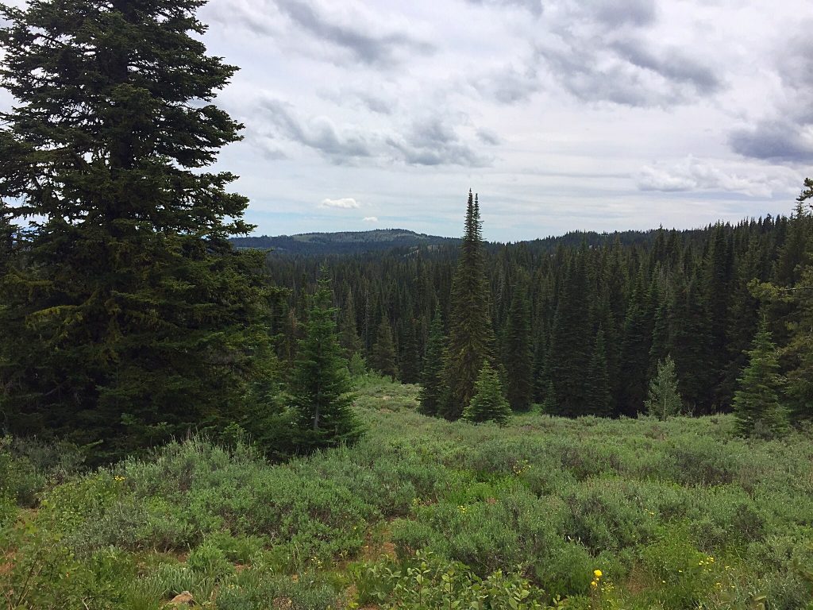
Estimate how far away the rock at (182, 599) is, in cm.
442.2
